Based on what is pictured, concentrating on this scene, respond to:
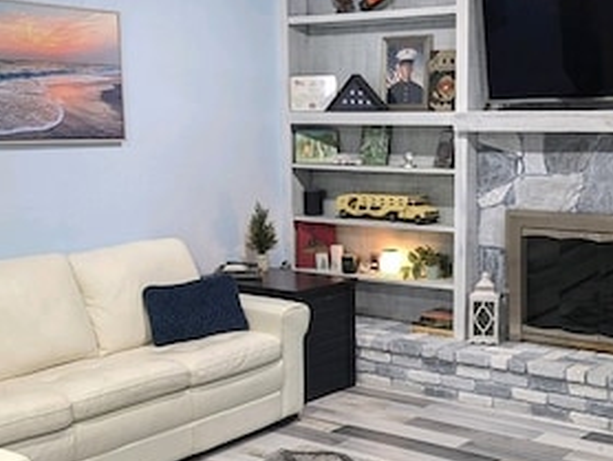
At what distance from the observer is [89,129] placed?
17.0 ft

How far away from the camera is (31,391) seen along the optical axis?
13.3 feet

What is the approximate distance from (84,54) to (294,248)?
1893mm

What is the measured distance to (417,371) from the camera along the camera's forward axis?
5.47 metres

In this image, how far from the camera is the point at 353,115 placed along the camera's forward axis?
5897 millimetres

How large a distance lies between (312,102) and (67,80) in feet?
5.41

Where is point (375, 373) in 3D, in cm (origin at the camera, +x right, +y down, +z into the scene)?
(42, 86, 569)

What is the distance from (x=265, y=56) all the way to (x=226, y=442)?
2.61 metres

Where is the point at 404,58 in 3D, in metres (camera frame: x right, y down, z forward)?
(0.61, -1.04, 5.86)

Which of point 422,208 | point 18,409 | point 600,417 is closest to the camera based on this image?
point 18,409

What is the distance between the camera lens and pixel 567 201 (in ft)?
17.3

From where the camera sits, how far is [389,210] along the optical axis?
5923mm

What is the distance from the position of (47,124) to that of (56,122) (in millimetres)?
52

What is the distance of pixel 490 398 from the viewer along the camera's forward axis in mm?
5184

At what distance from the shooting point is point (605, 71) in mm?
4888

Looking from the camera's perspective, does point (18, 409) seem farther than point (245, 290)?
No

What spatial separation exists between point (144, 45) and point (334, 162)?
4.56ft

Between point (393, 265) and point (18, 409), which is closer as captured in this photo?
point (18, 409)

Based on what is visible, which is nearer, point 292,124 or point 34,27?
point 34,27

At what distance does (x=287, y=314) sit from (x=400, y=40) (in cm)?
197

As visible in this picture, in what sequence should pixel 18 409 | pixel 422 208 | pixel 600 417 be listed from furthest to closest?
pixel 422 208 > pixel 600 417 > pixel 18 409

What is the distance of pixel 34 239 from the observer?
5.01 m

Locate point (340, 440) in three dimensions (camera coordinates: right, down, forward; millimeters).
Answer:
(174, 1060, 4763)
